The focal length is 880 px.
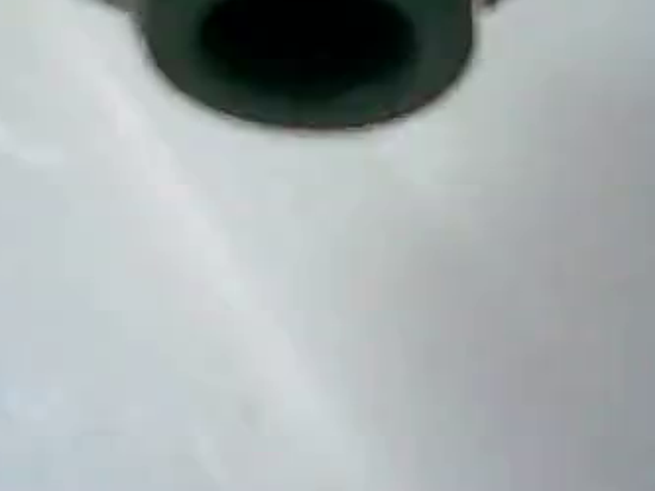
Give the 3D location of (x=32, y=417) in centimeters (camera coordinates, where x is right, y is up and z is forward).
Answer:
(-6.4, -3.7, 19.4)

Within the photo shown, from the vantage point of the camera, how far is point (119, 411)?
0.194 metres

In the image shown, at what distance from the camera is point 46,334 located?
0.599 ft

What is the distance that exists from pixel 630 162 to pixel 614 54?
22 mm

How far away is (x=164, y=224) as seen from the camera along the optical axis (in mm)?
170

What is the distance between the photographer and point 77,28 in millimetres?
150

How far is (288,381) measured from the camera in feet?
0.626

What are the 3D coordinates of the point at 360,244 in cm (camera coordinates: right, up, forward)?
(0.7, 0.0, 17.4)

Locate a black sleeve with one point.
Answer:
[305,42]

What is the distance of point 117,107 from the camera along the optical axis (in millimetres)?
158

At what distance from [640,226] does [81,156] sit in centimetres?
10.7

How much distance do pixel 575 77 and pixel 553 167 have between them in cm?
1.8

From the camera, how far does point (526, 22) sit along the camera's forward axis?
152 millimetres

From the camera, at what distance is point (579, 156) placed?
165 millimetres

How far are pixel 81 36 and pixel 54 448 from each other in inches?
3.78
